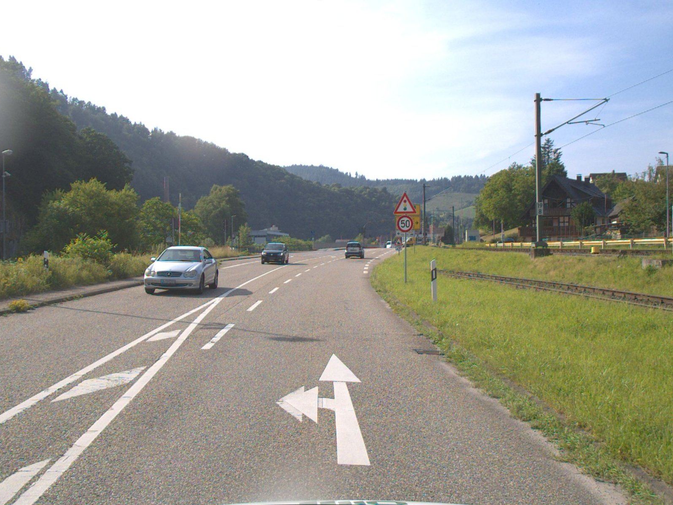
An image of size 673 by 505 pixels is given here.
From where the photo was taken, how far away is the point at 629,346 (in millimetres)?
9000

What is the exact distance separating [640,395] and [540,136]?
30.0m

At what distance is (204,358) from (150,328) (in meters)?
3.06

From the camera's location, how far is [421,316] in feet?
44.4

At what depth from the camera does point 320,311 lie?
14799 millimetres

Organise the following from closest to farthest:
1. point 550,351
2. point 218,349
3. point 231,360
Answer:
point 550,351 → point 231,360 → point 218,349

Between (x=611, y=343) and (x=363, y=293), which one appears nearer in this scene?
(x=611, y=343)

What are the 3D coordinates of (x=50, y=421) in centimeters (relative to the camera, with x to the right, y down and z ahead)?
(-233, 131, 548)

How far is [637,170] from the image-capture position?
192 ft

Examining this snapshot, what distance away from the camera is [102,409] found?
5844mm

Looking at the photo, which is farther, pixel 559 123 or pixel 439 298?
pixel 559 123

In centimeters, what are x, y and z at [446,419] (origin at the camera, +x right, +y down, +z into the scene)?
(95, 137, 591)

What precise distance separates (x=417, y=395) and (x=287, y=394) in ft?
4.22

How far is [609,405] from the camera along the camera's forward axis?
221 inches

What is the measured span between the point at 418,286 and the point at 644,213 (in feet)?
129

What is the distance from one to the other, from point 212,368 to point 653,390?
4670mm

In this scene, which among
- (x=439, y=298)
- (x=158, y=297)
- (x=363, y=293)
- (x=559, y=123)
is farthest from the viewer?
(x=559, y=123)

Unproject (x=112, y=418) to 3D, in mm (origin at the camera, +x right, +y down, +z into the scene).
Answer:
(-1868, 1319, 5614)

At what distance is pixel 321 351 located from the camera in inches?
369

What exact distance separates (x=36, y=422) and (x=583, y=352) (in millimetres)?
6019

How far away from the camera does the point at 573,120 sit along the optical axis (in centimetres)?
3411

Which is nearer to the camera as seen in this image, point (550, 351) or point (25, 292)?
point (550, 351)

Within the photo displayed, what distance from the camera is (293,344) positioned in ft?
32.8
